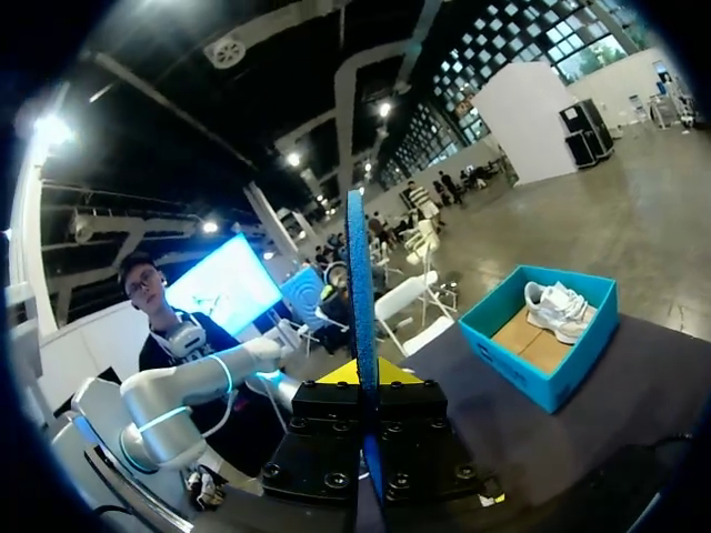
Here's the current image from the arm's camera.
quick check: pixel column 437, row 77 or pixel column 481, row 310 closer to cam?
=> pixel column 481, row 310
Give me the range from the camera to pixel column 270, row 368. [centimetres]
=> approximately 58 centimetres
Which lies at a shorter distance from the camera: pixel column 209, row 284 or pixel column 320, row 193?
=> pixel column 209, row 284
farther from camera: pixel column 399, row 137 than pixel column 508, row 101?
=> yes
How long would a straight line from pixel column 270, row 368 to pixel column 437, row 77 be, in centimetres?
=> approximately 766 centimetres
